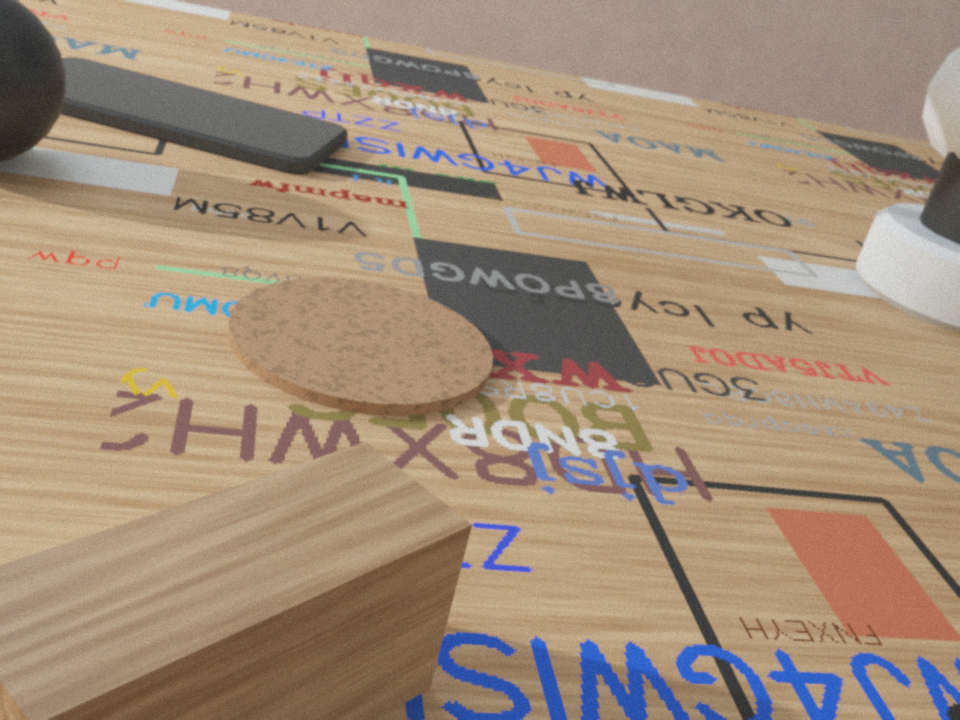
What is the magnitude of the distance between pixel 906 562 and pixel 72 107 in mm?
399

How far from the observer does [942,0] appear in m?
2.75

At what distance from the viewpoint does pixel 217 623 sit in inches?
6.02

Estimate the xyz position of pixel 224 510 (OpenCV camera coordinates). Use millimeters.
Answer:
(-45, 26, 177)

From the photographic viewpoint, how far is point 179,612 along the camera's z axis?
0.15 m

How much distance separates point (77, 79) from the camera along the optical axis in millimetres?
499

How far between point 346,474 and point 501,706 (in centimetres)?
5.9

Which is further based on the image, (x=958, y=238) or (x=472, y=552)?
(x=958, y=238)

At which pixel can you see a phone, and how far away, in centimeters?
[198, 118], 48.5 centimeters

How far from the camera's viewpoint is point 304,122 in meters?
0.52

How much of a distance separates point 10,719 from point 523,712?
0.10 m

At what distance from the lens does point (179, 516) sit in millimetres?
173

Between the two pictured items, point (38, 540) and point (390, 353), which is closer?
point (38, 540)

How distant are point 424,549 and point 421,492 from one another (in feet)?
0.05

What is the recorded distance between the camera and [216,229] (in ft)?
1.29

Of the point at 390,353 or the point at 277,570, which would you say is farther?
the point at 390,353

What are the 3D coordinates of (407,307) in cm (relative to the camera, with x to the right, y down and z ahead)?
(-2.6, -1.8, 35.7)

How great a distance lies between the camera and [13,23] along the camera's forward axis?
0.37m
